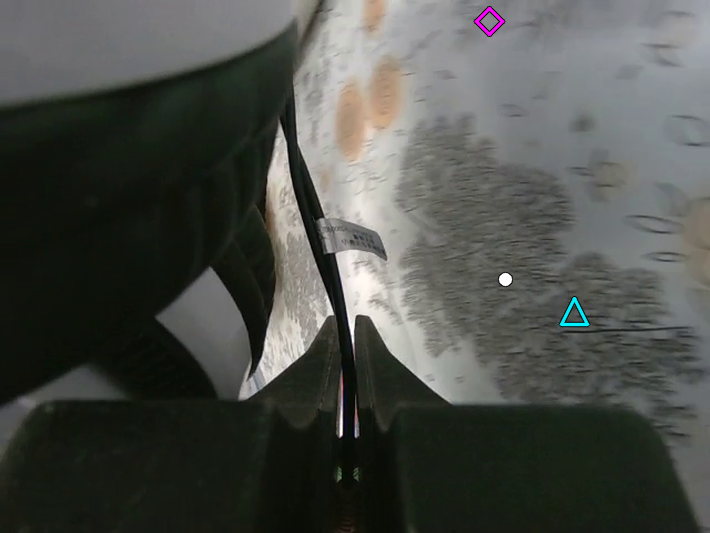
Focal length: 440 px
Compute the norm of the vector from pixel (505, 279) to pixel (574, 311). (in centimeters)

2.5 cm

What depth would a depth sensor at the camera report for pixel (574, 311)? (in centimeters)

10.8 cm

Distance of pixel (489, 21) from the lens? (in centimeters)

12.5 cm

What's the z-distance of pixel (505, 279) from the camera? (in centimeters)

13.1 cm

